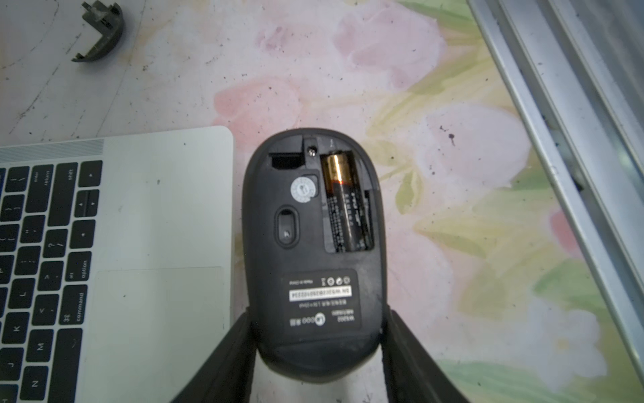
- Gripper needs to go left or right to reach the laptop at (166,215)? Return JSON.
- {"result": "left"}
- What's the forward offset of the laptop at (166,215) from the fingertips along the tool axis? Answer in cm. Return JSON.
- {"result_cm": 6.1}
